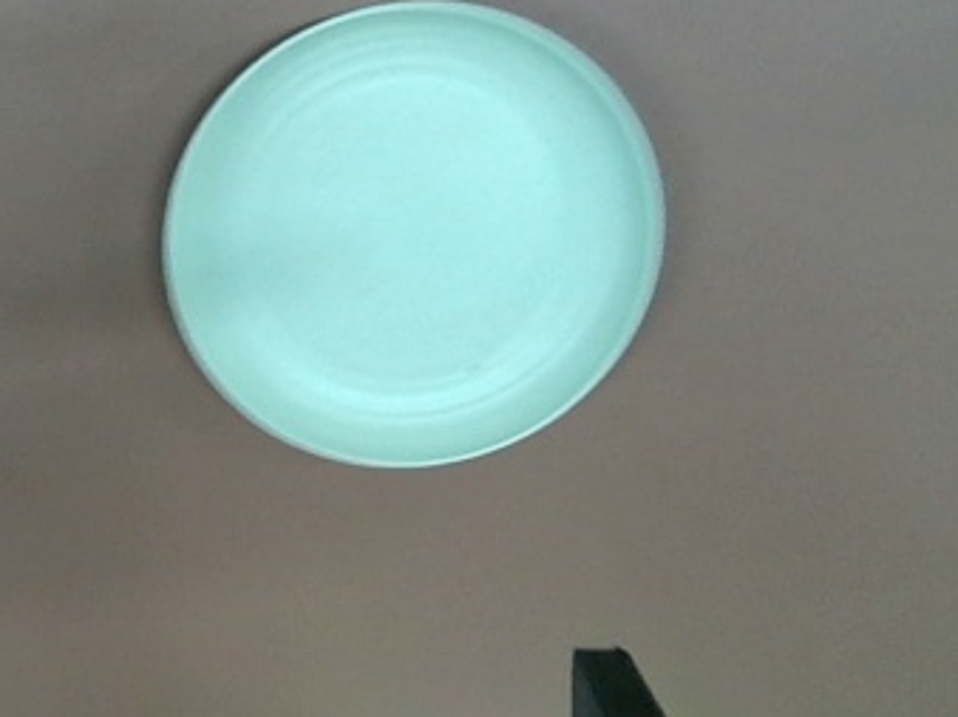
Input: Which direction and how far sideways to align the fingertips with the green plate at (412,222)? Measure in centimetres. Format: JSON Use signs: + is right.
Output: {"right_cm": 5.6}
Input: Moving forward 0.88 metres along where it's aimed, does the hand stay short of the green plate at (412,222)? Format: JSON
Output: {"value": false}
